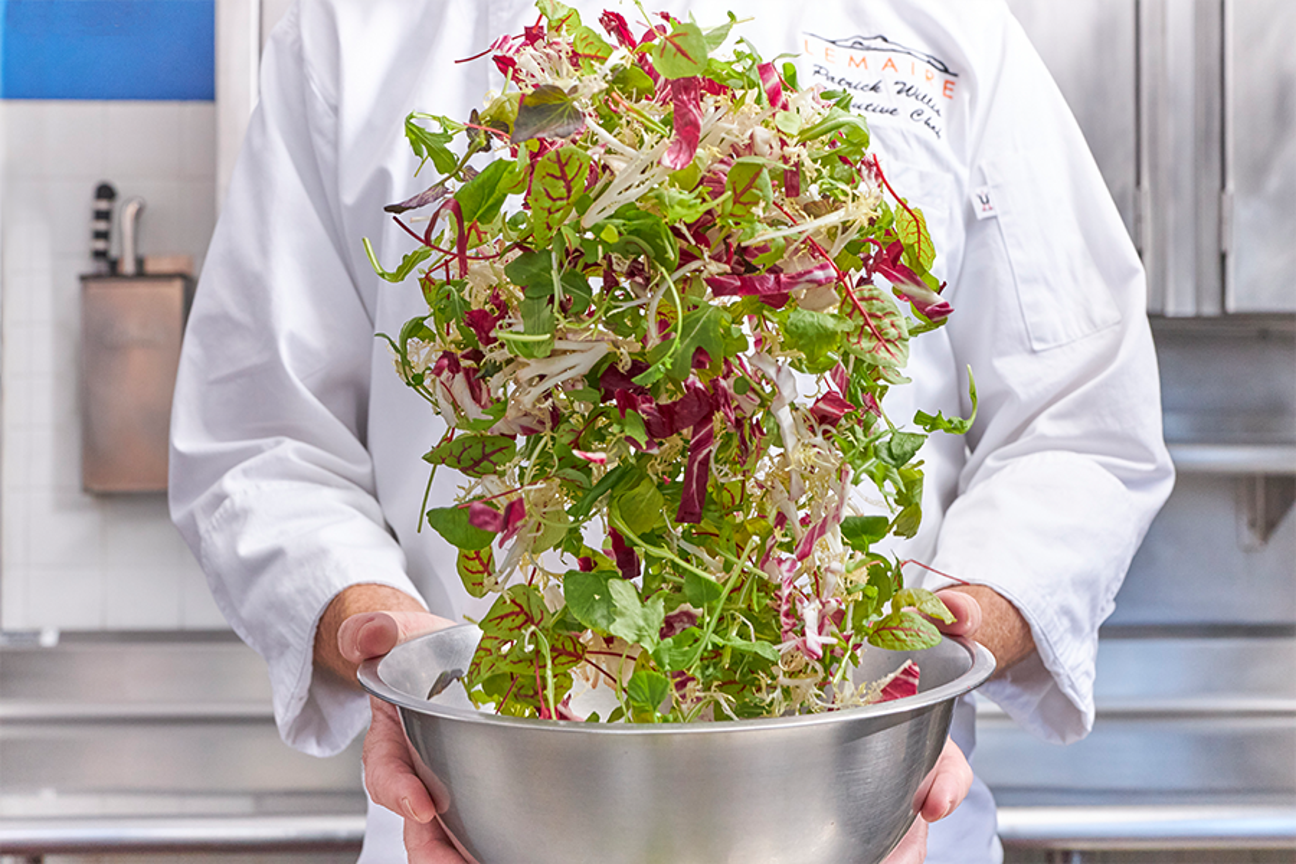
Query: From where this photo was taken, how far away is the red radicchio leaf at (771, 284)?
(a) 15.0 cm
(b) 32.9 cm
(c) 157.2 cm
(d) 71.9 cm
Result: d
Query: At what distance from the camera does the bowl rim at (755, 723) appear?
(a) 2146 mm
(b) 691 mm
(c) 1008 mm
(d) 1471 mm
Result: b
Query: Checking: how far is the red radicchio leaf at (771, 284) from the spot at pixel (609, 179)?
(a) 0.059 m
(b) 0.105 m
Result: b
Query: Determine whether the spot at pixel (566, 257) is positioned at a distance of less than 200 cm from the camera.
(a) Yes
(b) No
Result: a
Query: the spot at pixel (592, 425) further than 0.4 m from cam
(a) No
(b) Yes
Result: b
